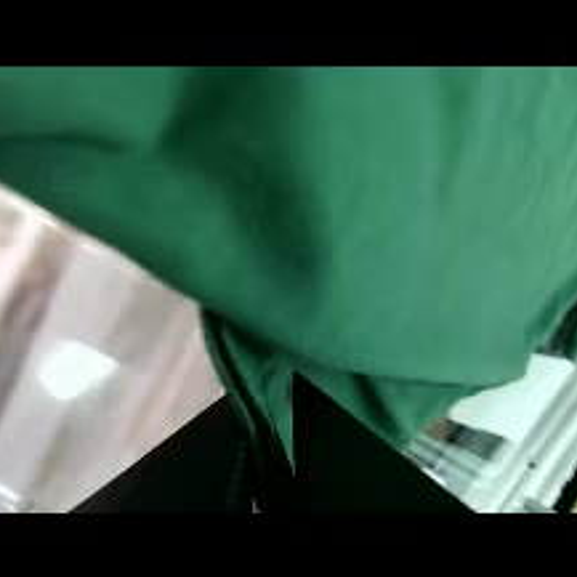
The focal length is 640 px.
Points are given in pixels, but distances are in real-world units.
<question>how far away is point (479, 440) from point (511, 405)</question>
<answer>Roughly 3.7 cm.</answer>
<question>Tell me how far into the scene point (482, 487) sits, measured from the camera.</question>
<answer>Roughly 48.6 cm.</answer>
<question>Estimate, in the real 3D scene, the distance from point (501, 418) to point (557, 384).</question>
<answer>Roughly 7.9 cm.</answer>
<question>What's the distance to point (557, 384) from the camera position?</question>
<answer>Roughly 51.2 cm.</answer>
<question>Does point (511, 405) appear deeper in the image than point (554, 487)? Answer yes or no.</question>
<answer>No.</answer>
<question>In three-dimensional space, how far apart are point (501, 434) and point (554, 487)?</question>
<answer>Roughly 17.3 cm.</answer>
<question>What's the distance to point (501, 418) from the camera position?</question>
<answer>Roughly 46.3 cm.</answer>
